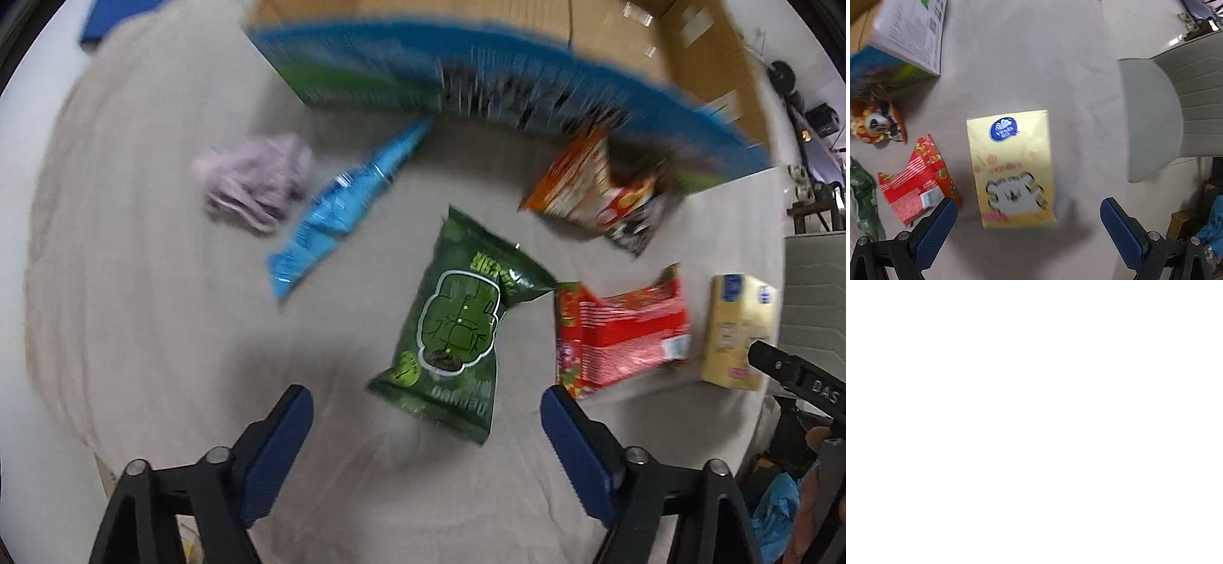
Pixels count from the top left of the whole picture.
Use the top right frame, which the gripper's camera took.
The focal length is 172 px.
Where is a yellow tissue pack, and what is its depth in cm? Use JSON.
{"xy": [1013, 169], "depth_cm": 14.4}
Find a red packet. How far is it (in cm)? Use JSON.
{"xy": [919, 180], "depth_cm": 13.1}
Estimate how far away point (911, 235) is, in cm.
6.5
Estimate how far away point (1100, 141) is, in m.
0.148
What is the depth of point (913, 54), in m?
0.086
